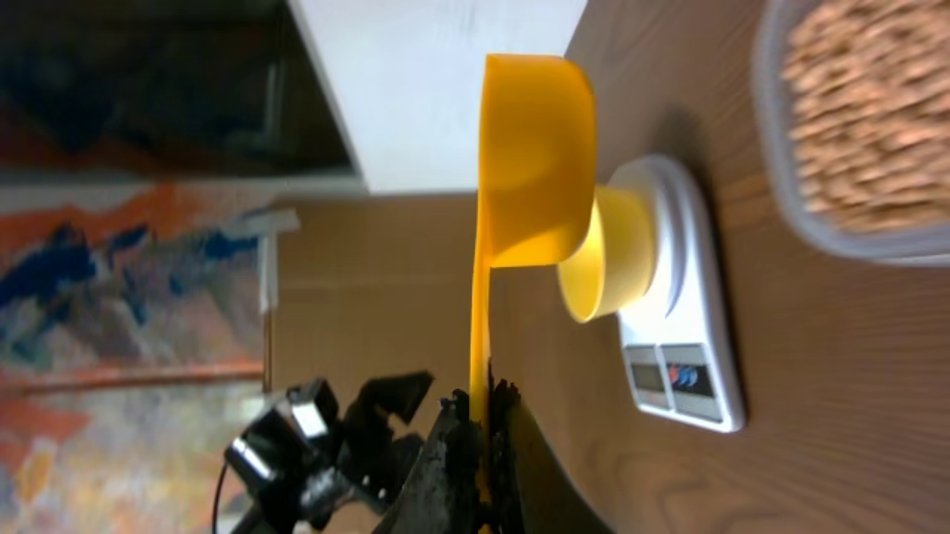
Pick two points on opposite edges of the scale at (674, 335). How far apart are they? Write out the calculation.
Real span ≈ 21.2 cm
Edge pixels: (643, 158), (690, 423)
Span in pixels = √((690 - 643)² + (423 - 158)²) = 269 px
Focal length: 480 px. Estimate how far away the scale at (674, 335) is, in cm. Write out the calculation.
Distance from the camera = focal length · real span / span in pixels = 480 · 21.2 / 269 = 37.8 cm
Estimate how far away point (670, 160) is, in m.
0.384
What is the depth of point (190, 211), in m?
1.170
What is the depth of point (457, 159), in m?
1.047
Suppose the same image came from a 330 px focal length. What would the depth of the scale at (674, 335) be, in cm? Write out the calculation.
Distance from the camera = focal length · real span / span in pixels = 330 · 21.2 / 269 = 26.0 cm
